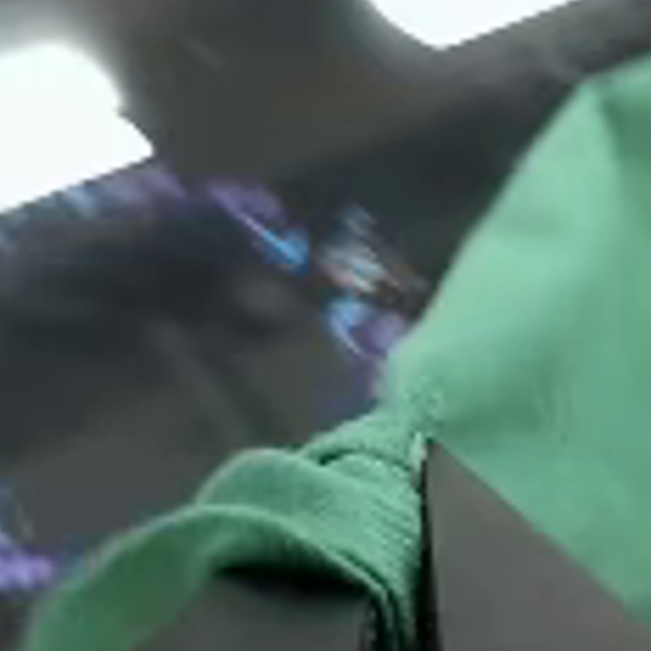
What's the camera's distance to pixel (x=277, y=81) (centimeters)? 103.0
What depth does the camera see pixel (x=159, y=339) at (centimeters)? 86.0
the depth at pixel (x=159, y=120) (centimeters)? 98.4
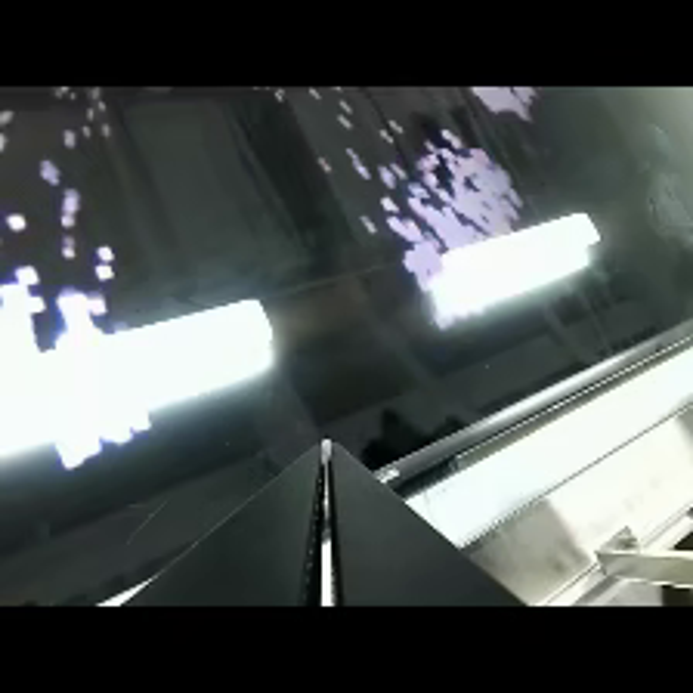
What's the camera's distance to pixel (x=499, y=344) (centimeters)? 53.1
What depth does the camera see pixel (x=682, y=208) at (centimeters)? 69.8
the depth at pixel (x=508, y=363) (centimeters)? 52.9
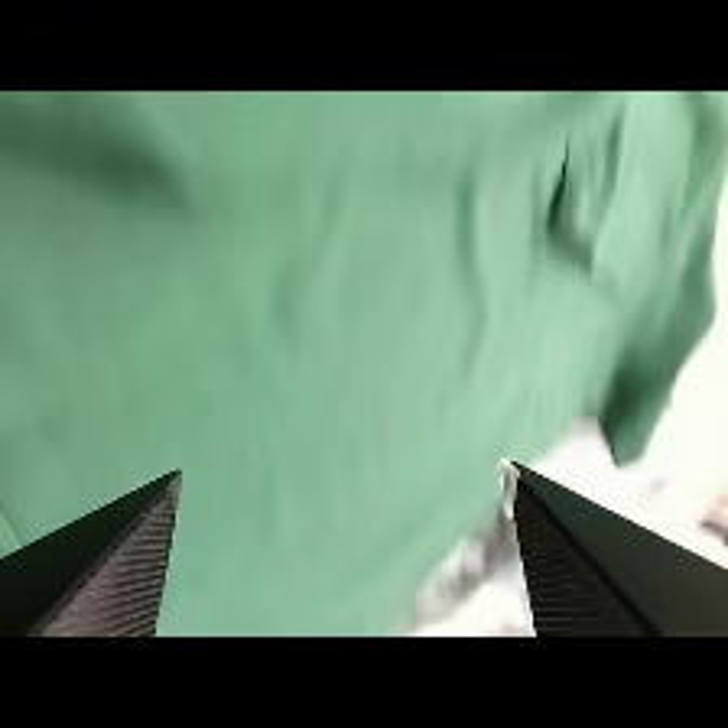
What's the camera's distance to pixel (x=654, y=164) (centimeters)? 52.3
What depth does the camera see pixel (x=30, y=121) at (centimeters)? 21.1
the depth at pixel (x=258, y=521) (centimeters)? 34.1
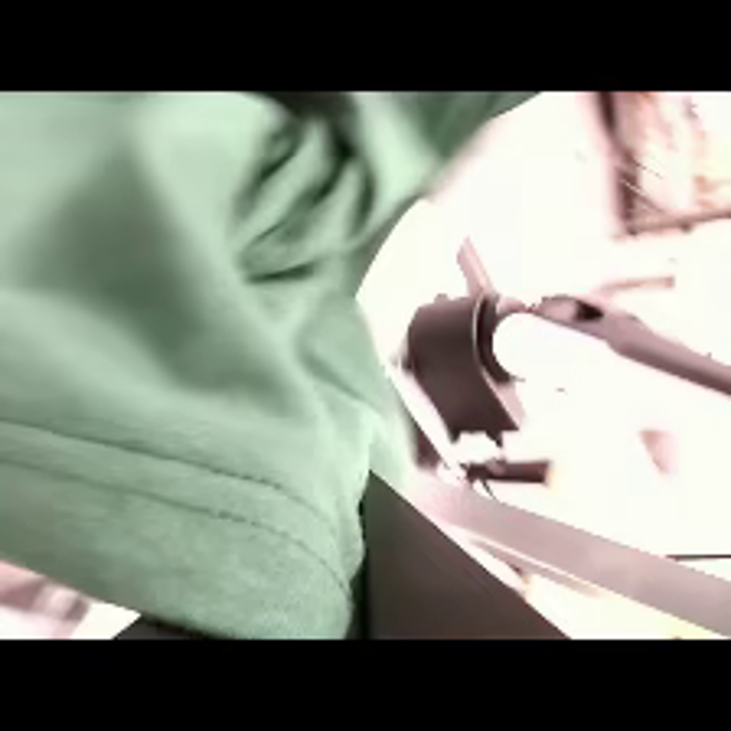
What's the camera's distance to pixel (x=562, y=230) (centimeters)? 105.9
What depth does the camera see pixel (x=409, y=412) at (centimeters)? 71.0
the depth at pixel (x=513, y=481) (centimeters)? 85.4
